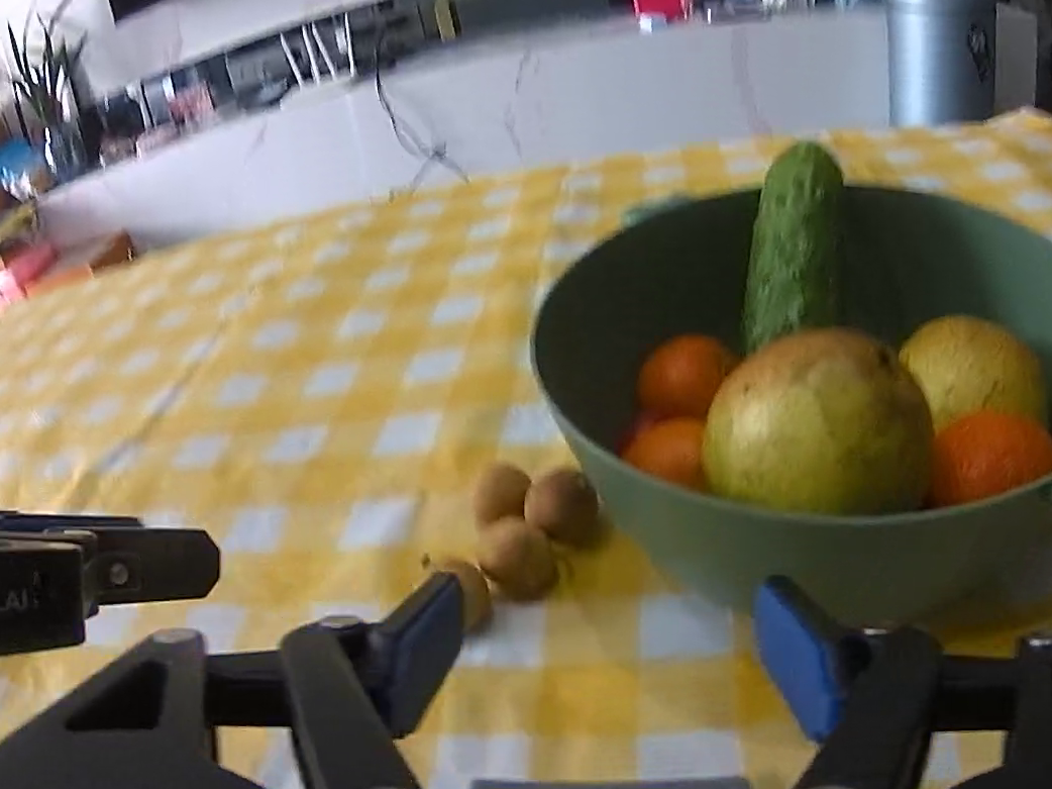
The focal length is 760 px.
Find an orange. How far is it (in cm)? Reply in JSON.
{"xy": [988, 452], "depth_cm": 18.6}
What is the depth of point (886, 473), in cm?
16.6
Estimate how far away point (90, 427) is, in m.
0.41
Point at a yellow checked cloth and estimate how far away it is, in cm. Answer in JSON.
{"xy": [305, 392], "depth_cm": 39.1}
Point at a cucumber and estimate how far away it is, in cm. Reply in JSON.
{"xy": [793, 278], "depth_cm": 26.4}
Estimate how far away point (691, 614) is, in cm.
24.3
